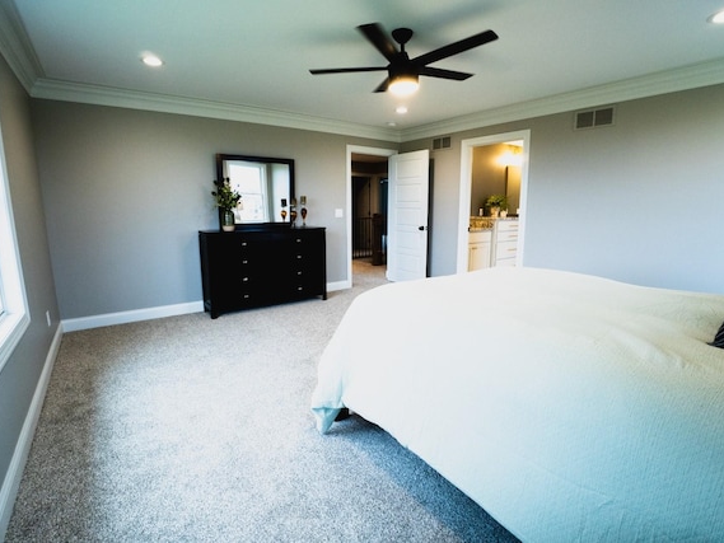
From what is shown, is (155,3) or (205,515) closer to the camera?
(205,515)

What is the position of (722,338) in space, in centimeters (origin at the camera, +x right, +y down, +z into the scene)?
(117, 22, 117)

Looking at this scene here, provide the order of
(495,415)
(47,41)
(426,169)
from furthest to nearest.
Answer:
1. (426,169)
2. (47,41)
3. (495,415)

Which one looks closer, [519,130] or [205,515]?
[205,515]

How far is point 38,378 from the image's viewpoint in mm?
2328

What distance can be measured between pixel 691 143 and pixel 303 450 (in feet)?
13.4

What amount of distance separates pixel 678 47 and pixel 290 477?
3.94m

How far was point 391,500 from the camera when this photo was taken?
5.07ft

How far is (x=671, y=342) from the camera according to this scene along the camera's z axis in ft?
3.92

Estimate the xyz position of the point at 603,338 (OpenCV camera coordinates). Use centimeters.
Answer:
(81, 23, 120)

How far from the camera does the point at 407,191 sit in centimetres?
558

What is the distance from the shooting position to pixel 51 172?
3437mm

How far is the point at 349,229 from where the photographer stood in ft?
18.0

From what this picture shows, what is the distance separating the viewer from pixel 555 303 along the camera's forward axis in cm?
170

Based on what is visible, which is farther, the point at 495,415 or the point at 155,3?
the point at 155,3

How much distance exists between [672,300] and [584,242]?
2.42 m

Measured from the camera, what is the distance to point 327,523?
143 centimetres

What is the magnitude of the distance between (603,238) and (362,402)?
3395 mm

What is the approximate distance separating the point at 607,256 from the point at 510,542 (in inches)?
132

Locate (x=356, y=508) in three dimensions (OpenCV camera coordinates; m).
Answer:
(-0.02, 1.00, 1.50)

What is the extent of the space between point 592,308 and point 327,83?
3.04m

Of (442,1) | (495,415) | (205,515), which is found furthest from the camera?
(442,1)

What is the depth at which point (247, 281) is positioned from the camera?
418 cm
